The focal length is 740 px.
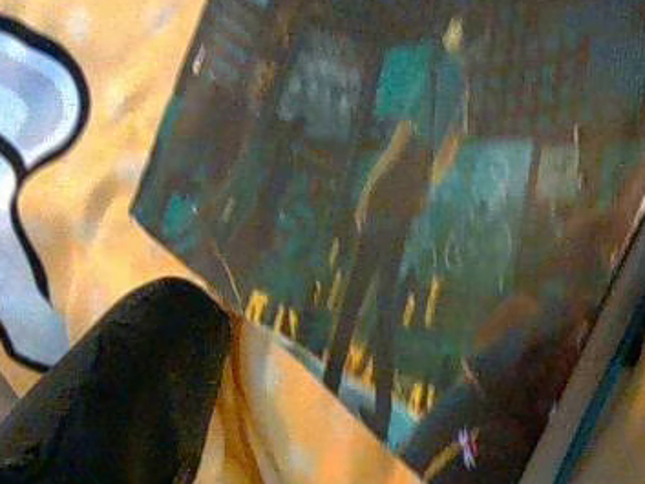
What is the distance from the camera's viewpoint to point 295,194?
0.540 feet

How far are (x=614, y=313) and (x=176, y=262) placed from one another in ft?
0.414

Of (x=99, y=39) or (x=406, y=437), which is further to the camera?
(x=99, y=39)

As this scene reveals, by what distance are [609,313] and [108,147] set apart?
16.3 cm

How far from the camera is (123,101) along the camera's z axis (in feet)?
0.731

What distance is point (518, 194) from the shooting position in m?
0.118

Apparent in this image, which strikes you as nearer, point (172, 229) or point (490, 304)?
point (490, 304)

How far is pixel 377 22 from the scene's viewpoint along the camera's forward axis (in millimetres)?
149

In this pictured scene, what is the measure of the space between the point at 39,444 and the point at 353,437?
0.114 m

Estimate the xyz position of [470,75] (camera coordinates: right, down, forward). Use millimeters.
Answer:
(26, -29, 129)

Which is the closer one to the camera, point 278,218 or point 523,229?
point 523,229

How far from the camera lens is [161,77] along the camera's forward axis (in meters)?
0.211

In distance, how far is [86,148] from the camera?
23.3cm

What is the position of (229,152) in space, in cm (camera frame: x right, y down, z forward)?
(-2.2, -2.1, 18.3)

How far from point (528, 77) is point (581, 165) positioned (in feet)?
0.062

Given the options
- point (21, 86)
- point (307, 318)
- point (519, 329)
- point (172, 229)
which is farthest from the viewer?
point (21, 86)

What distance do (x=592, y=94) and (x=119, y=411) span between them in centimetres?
8.0

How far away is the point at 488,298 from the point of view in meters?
0.121

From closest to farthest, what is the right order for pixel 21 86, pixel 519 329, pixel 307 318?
pixel 519 329, pixel 307 318, pixel 21 86

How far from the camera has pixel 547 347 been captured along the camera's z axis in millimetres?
112

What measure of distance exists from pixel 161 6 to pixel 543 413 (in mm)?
157

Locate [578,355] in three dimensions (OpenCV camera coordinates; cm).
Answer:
(3.9, 1.7, 10.9)

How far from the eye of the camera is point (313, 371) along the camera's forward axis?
0.503 ft
